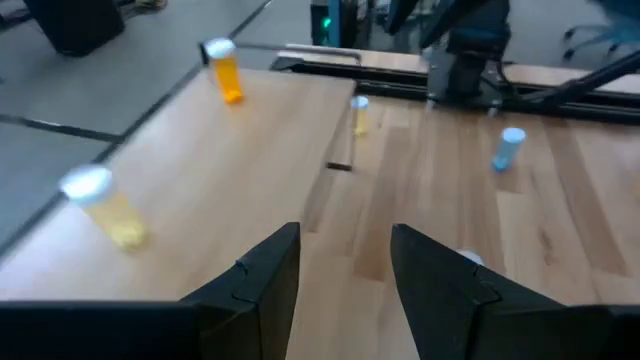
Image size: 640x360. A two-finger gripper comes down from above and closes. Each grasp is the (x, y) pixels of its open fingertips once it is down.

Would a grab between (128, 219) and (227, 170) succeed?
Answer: No

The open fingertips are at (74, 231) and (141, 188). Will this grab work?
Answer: Yes

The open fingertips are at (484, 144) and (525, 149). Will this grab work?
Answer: Yes

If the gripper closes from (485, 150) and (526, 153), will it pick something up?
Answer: Yes

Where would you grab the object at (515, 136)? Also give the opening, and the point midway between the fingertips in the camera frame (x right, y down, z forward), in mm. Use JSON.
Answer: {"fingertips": [[486, 142], [526, 160]], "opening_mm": 58, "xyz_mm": [261, -45, 458]}

